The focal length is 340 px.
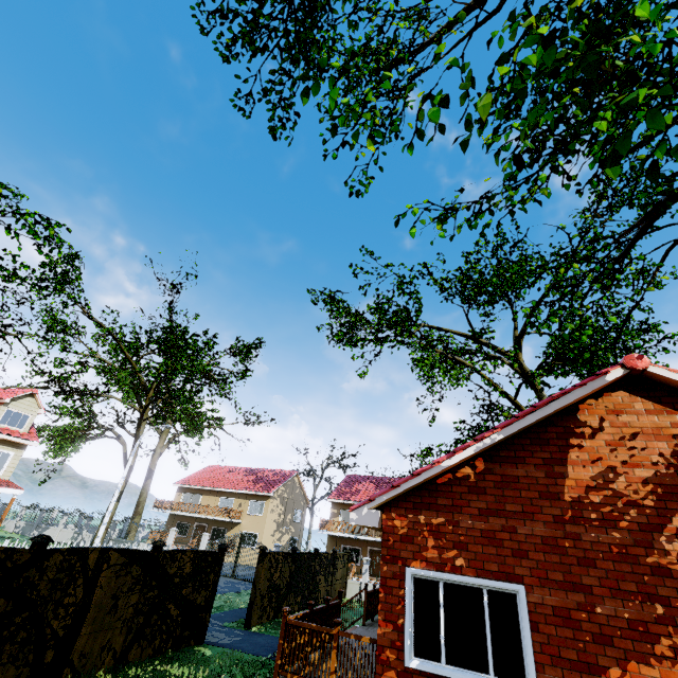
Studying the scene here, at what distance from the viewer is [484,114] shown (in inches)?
119

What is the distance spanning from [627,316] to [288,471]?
39867 millimetres

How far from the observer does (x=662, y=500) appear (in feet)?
19.0

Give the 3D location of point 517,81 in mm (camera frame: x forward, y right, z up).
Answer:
(5004, 2635, 3808)

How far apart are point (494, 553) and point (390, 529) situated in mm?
1921

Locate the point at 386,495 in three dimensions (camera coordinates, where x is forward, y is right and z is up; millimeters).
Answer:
(6969, 969, -3212)

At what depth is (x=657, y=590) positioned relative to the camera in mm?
5281

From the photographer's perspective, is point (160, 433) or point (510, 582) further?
point (160, 433)

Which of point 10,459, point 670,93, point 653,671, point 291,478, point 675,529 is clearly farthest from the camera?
point 291,478

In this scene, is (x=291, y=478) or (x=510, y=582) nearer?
(x=510, y=582)

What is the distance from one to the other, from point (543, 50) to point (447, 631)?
27.6 feet

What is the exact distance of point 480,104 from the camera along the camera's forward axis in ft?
9.99

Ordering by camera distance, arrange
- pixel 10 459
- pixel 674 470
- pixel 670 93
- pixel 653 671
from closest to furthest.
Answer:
pixel 670 93, pixel 653 671, pixel 674 470, pixel 10 459

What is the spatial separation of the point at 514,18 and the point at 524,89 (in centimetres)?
158

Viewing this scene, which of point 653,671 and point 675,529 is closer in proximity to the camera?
point 653,671

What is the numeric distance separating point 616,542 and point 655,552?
51 centimetres

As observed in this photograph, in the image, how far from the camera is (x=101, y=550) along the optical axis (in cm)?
775

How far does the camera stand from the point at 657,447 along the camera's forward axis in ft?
20.3

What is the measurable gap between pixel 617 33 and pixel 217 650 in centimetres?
1552

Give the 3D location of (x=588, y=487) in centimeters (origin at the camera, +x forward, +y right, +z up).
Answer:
(620, 457, -272)

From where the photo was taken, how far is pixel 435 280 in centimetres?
2928

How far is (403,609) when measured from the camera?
6.17m

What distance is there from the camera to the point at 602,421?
6.66 meters
